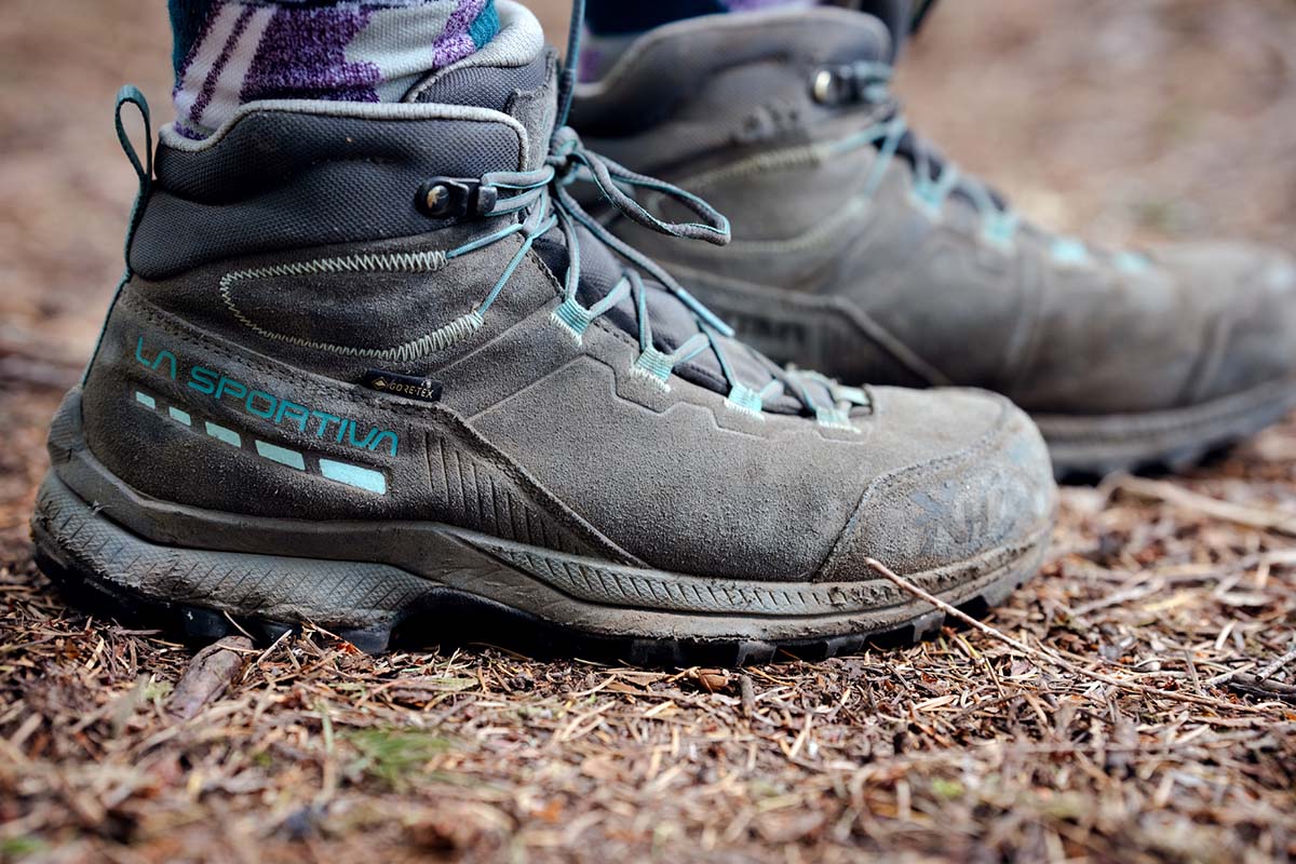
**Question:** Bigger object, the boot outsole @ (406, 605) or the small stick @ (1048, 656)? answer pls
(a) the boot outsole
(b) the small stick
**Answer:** a

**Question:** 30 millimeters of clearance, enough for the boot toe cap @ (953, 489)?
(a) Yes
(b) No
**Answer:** b

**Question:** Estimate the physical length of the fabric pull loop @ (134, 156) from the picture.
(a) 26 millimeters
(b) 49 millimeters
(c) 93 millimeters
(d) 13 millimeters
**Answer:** b

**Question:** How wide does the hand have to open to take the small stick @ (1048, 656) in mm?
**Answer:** 3 millimeters

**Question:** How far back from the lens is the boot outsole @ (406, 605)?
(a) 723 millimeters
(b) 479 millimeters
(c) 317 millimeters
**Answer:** b

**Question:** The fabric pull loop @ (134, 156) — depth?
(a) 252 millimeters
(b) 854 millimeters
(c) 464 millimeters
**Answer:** c

